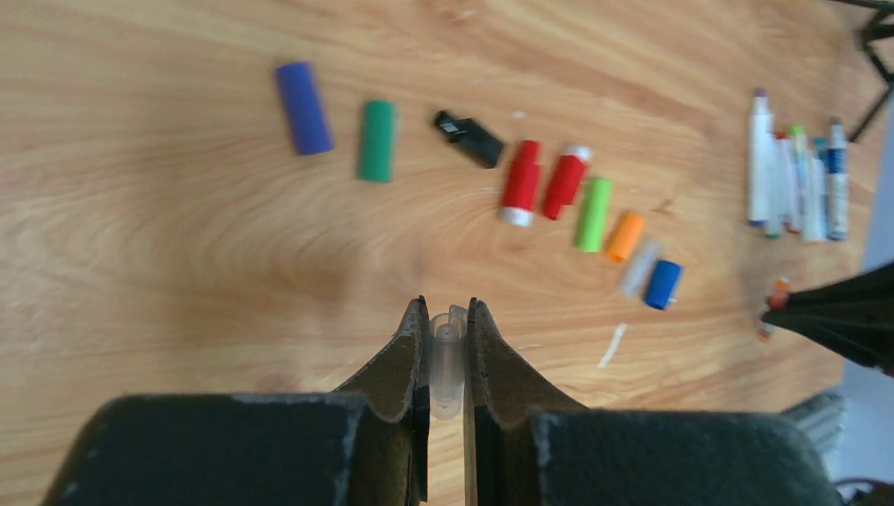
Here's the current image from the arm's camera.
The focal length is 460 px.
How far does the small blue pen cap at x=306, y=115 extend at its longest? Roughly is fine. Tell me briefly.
I'd say 0.03 m.

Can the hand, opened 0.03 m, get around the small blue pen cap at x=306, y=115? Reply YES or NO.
YES

